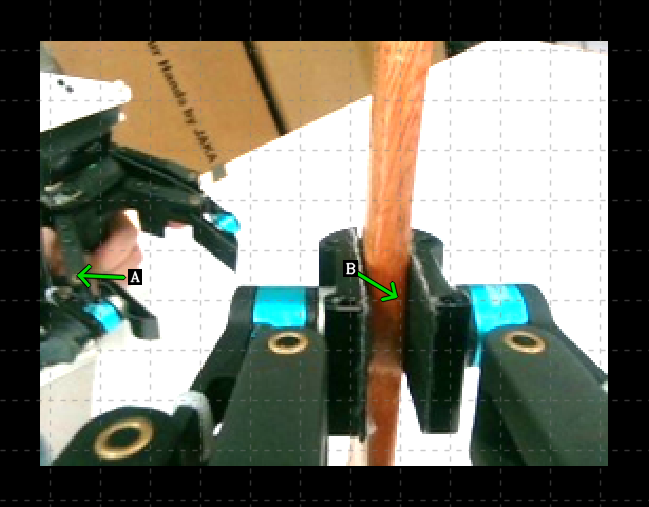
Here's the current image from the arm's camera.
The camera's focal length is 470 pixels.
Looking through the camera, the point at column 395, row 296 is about ninety-two millimetres away.
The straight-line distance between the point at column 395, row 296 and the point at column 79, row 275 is two hundred eight millimetres.
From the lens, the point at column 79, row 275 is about two hundred forty-five millimetres away.
